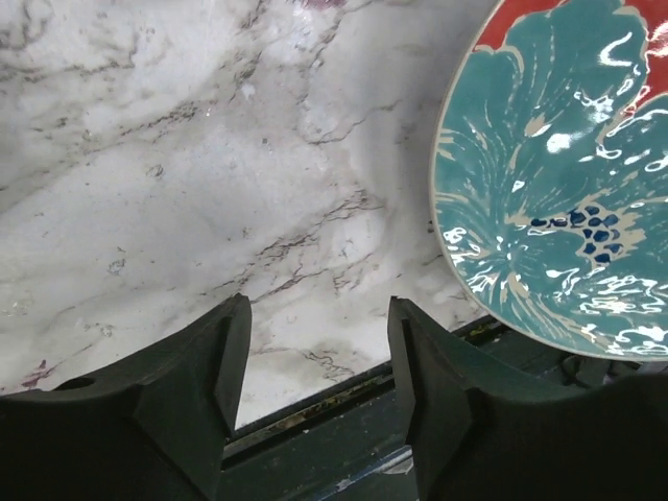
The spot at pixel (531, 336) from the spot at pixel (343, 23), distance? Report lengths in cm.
18.6
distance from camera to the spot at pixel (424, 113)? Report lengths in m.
0.220
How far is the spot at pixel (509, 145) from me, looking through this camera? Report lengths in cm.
18.5
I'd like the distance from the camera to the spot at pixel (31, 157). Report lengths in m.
0.150
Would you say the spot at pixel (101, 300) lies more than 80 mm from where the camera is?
yep
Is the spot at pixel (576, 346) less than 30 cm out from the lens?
yep
